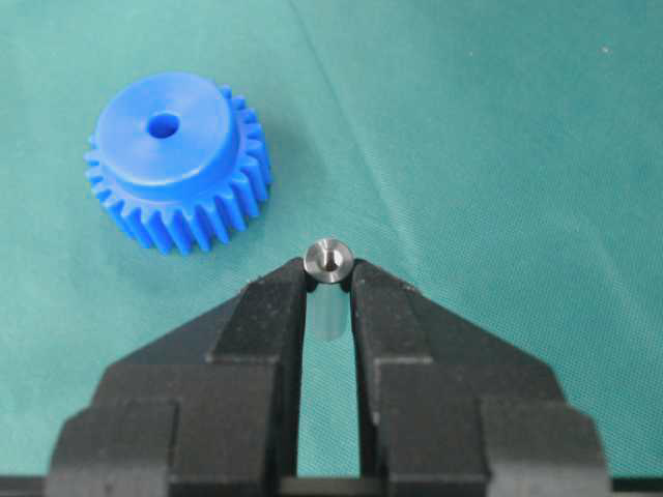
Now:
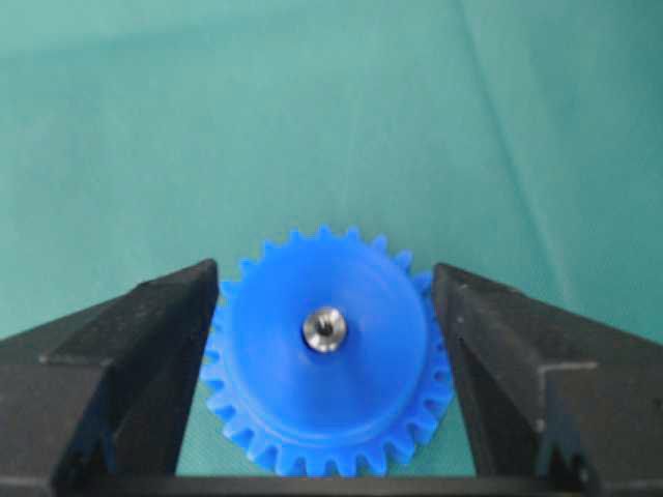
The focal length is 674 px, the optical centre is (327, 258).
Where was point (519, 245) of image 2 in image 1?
[318, 89]
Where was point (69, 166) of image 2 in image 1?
out of view
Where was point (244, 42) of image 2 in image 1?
out of view
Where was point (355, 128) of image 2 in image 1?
[199, 30]
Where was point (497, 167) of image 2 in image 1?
[301, 42]
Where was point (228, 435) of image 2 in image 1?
[107, 206]
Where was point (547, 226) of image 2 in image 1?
[337, 74]
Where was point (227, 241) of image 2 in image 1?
hidden
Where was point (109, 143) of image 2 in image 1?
[18, 62]
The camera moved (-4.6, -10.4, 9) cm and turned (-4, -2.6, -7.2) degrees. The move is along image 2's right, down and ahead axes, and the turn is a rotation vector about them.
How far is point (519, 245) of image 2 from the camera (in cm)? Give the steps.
In image 1: (318, 89)
Lens distortion: small
Corrected for the turn = (318, 89) rotated by (4, 2.6, 7.2) degrees = (373, 40)
Disparity in y = 40 - 245 = -205 px
Pixels from centre = 40 - 258 = -218 px
Depth = (focal length * move down - pixels from centre * move ahead) / disparity = (674 * (-10.4) - (-218) * 9) / (-205) = (-7009.6 - (-1962)) / (-205) = -5047.6 / (-205) = 24.6 cm
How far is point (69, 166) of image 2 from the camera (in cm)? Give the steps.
In image 1: out of view, so can't triangulate
Depth: about 26.8 cm
